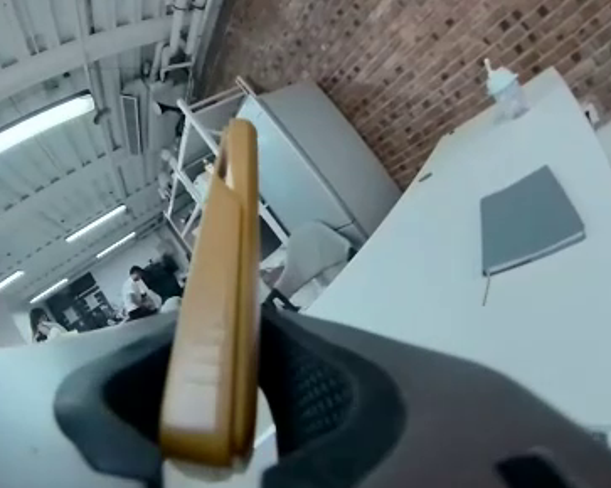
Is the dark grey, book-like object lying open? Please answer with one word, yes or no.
No
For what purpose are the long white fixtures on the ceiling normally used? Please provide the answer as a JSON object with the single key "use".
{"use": "lighting the room"}
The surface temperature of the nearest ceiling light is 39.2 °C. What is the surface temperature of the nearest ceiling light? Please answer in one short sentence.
The surface temperature of the nearest ceiling light is 39.2 °C.
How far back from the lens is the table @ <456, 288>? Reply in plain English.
As far as I can tell, the table @ <456, 288> is 40.6 cm from the camera.
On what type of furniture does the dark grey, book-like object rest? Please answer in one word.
Table
